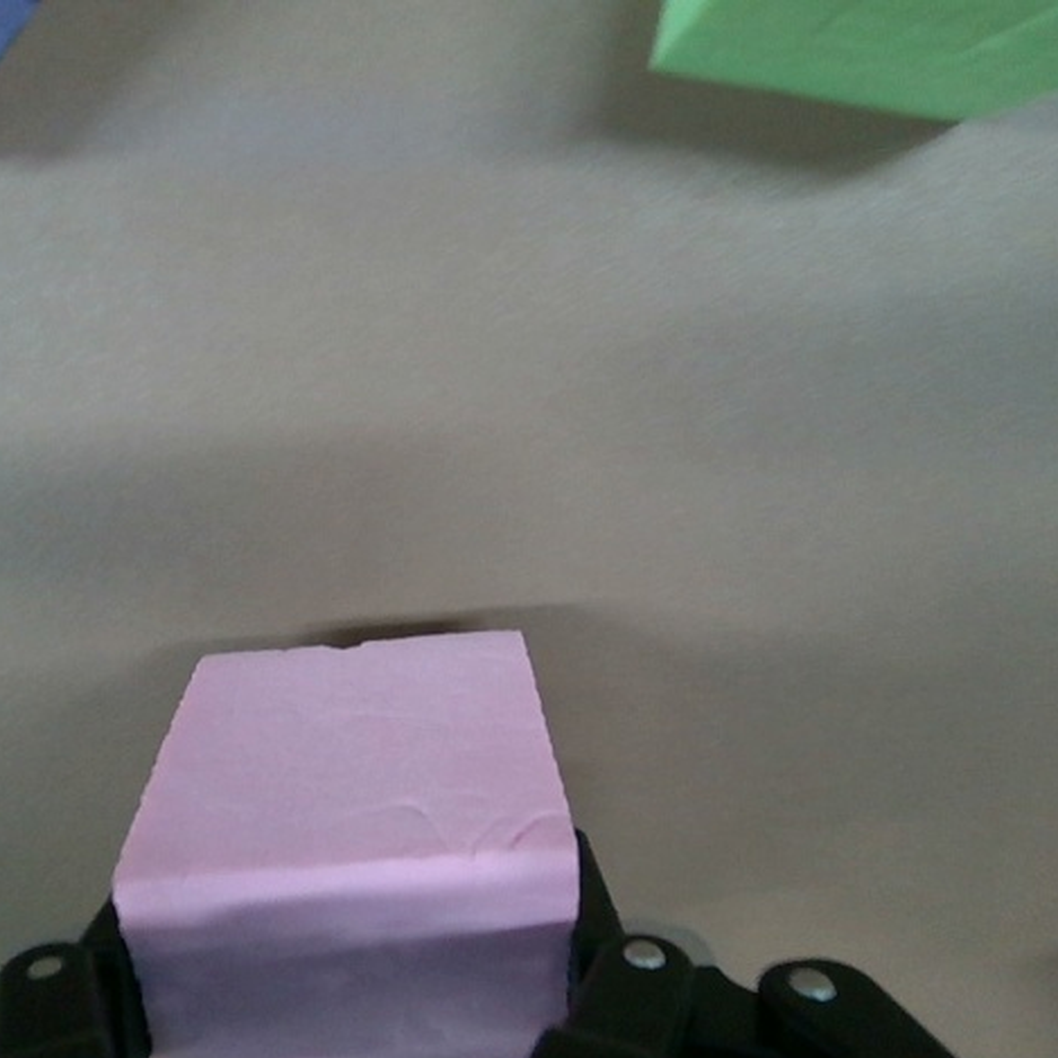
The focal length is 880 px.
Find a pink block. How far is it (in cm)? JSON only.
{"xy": [348, 867], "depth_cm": 11.1}
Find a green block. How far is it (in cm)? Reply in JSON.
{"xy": [926, 57], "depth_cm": 13.3}
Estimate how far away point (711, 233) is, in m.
0.169
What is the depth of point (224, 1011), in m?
0.116
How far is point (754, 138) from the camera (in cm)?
16.4
